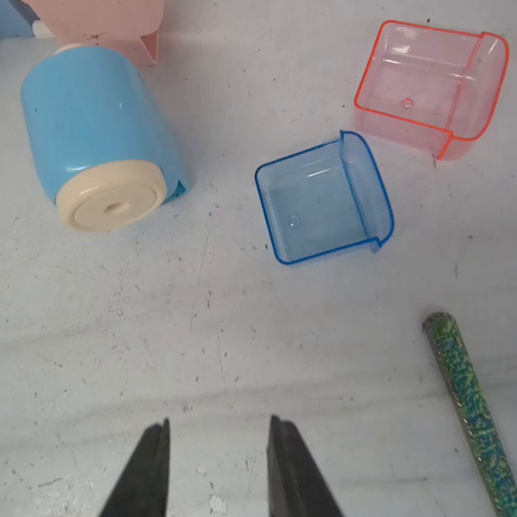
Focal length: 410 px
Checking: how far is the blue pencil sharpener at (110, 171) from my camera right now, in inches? 6.7 in
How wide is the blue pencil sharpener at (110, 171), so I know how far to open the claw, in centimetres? 6.1 cm
